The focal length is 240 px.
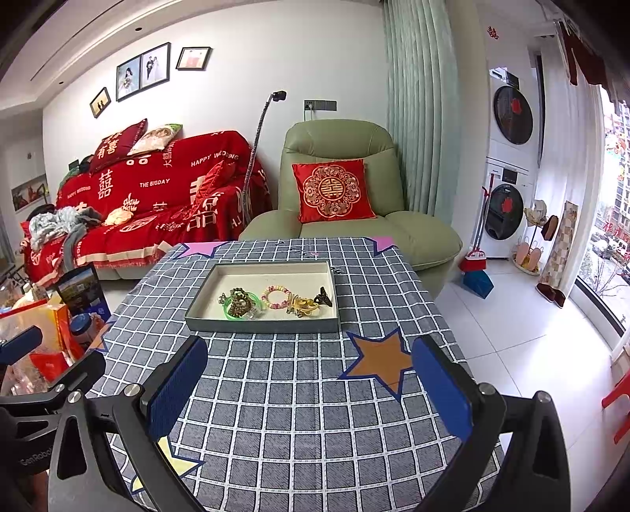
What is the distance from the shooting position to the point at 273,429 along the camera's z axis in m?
0.27

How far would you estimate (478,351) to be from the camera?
1.01 meters

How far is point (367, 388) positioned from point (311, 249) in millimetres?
472

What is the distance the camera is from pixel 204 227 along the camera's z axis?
1.12 metres

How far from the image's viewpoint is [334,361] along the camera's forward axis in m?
0.37

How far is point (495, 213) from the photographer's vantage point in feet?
4.87

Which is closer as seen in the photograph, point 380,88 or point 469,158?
point 469,158

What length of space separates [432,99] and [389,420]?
1.41m

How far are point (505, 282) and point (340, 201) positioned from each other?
1.57 m

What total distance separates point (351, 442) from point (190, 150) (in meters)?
1.97

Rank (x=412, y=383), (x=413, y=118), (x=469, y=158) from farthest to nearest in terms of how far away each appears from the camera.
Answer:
(x=413, y=118)
(x=469, y=158)
(x=412, y=383)

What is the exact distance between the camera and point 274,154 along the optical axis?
1.79 metres

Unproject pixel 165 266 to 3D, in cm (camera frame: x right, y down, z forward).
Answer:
(-44.1, -0.9, 65.5)

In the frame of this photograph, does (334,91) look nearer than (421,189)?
No

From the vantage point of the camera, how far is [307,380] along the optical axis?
0.34 m

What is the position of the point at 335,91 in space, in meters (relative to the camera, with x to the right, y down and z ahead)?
(0.218, -1.416, 1.550)

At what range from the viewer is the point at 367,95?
1.55 m

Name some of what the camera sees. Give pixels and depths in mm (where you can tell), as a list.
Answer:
- shallow grey tray (261, 324): 416 mm
- black clip (325, 296): 493 mm
- pink bead bracelet (276, 296)
- green bangle (226, 308)
